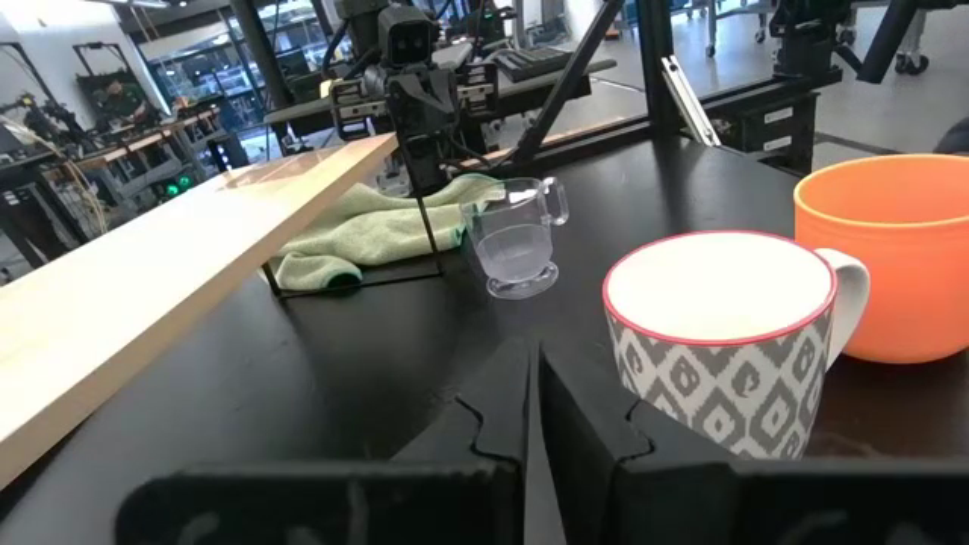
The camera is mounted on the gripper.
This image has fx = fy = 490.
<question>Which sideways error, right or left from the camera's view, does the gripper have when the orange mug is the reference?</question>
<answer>left</answer>
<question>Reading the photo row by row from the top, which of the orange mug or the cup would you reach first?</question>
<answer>the orange mug</answer>
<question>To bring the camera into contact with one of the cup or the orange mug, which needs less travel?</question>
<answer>the cup</answer>
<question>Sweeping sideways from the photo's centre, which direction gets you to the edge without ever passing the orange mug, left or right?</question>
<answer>left</answer>
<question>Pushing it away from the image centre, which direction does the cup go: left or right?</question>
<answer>right</answer>
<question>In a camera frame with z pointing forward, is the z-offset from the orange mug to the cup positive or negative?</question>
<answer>negative</answer>
